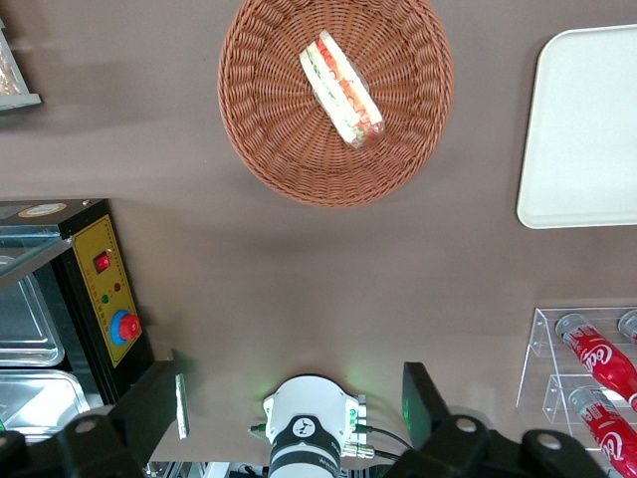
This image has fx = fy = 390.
Input: What is the projected distance from the fingertips to the round reddish-brown basket located at (270,119) along the approach direction (m)?
Output: roughly 0.408 m
Input: Could you tell me the side and height adjustment to line the gripper up with the sandwich located at (340,89) (m)?
Output: right 0.037 m, then up 0.181 m
Input: Does the end effector have to travel left to line up with the round reddish-brown basket located at (270,119)?
Output: yes
Input: Tell me whether the jaws would still fall short of the sandwich located at (340,89) once pushed 0.24 m along their axis.
Output: yes
Input: in my own camera frame should I move up or down so I'm pointing straight at the round reddish-brown basket located at (270,119)
Output: up
